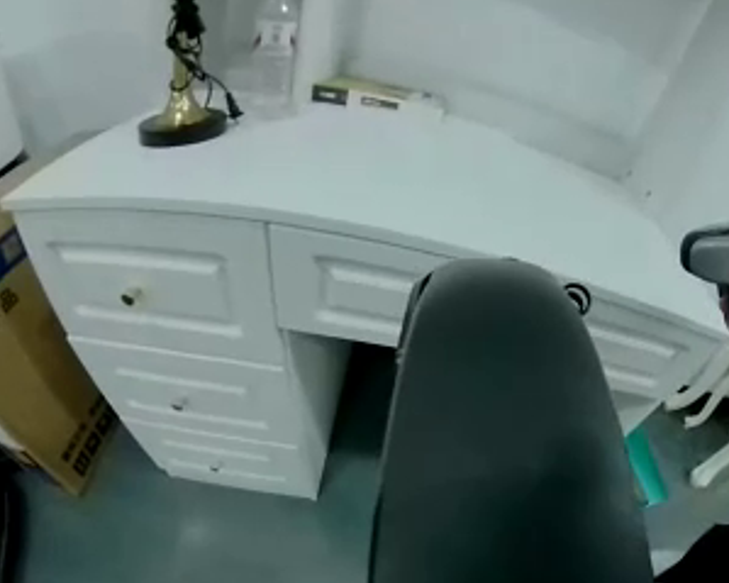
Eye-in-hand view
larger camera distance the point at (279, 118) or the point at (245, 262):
point at (279, 118)
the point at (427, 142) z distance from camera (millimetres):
637
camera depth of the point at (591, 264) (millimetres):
394
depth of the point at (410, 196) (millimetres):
450
